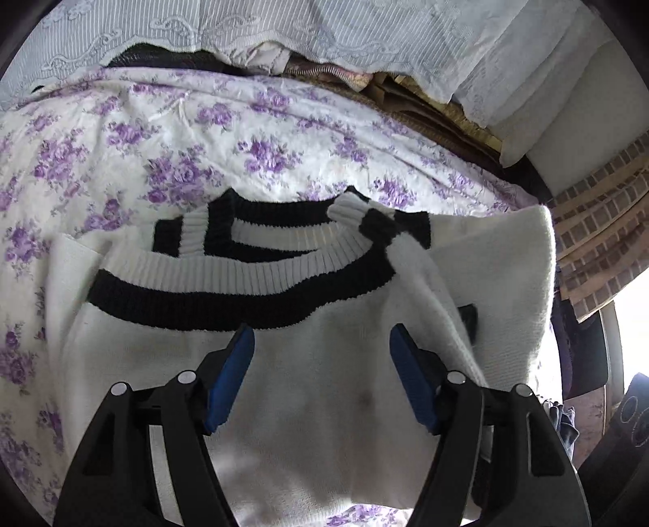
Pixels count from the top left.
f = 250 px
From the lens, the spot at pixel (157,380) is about 0.118m away.
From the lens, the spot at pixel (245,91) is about 0.225m away.
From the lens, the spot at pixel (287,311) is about 0.169m away.
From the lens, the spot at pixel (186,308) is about 0.146m away.
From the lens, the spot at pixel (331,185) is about 0.263m away.
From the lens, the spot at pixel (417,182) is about 0.310m away.
